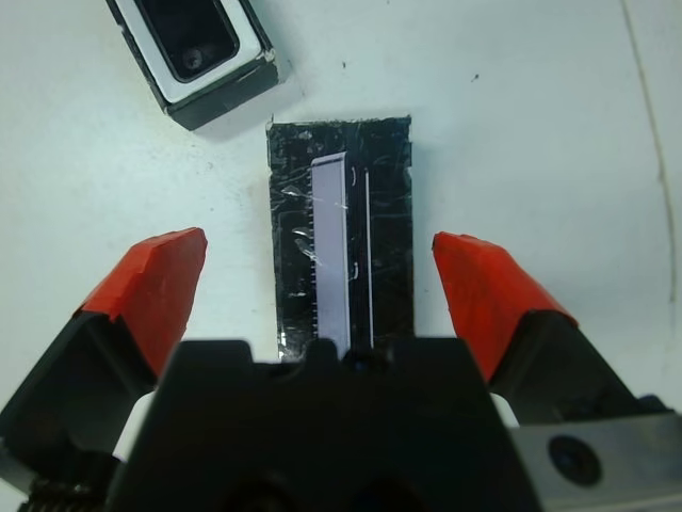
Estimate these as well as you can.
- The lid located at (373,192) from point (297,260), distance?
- 1.6 inches.
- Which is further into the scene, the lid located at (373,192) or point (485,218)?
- Point (485,218).
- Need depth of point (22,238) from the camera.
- 6.4 inches.
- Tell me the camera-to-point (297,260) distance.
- 5.1 inches.
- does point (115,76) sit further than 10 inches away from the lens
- Nope.
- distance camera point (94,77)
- 5.9 inches.
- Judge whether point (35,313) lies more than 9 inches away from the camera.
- Nope.
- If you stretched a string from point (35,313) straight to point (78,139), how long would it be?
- 3.6 inches.
